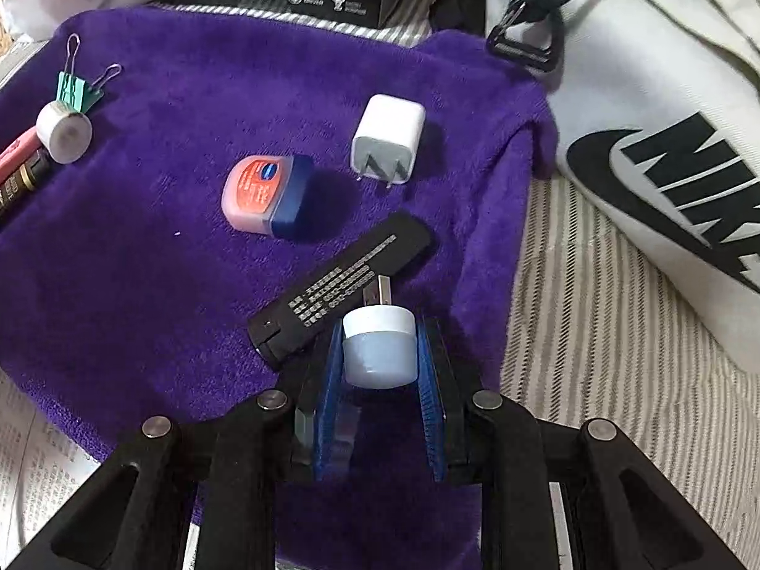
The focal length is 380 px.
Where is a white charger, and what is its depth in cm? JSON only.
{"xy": [386, 137], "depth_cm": 15.4}
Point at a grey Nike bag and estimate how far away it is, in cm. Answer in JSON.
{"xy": [680, 57], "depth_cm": 10.0}
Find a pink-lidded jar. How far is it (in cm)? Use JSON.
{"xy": [264, 196], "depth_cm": 14.0}
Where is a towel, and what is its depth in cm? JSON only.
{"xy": [155, 274], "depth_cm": 13.9}
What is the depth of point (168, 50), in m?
0.20
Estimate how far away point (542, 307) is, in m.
0.15
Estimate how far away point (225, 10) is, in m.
0.25
